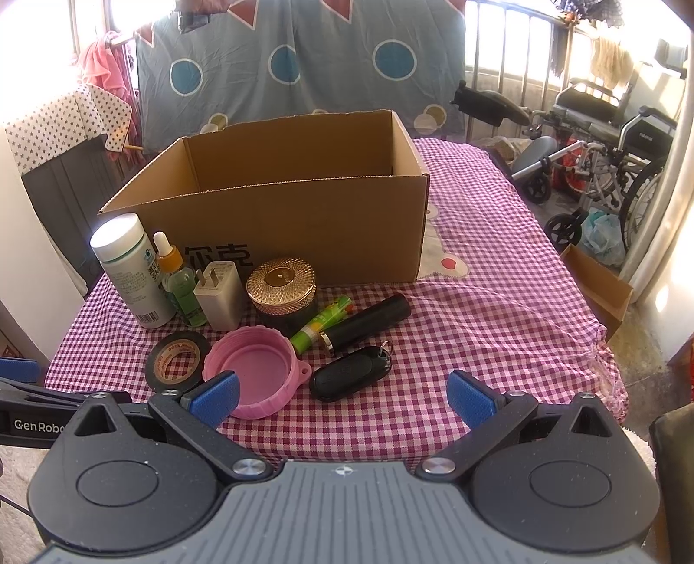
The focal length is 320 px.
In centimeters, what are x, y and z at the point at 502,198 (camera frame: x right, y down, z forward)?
(22.3, -13.8, 40.4)

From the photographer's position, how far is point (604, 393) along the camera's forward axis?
0.193 metres

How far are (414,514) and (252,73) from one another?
171.0 centimetres

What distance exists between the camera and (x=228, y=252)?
274mm

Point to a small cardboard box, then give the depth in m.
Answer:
(600, 286), 0.830 m

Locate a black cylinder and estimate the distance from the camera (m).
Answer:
(368,323), 0.247 m

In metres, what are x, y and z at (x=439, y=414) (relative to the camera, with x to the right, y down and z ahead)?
(0.066, 0.082, 0.207)

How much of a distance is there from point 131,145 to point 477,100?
178.6 centimetres

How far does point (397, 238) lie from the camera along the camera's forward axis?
26.2 centimetres

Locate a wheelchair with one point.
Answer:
[607,143]

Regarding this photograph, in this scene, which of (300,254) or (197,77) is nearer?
(300,254)

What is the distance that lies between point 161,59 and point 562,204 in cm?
215.4

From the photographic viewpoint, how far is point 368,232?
258 millimetres

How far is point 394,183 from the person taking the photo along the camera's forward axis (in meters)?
0.226

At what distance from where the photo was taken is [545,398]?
0.203 meters

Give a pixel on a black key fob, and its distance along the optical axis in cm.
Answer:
(351,375), 22.0 cm

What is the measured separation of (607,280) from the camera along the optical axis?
80.6 centimetres

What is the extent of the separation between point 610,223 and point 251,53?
1.730 metres

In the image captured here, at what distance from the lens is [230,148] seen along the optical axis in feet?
1.310

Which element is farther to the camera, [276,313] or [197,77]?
[197,77]

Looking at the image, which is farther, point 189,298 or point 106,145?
point 106,145

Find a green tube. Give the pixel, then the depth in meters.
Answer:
(321, 323), 0.254 meters
